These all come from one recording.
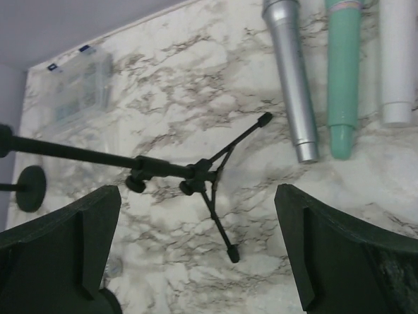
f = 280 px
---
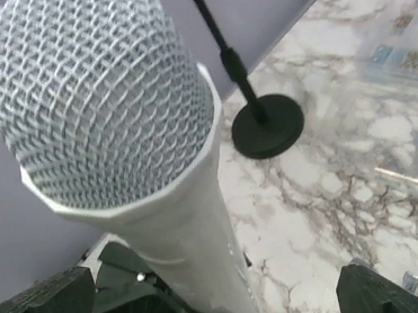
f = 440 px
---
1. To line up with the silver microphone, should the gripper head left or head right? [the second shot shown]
left
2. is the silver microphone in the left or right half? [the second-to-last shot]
right
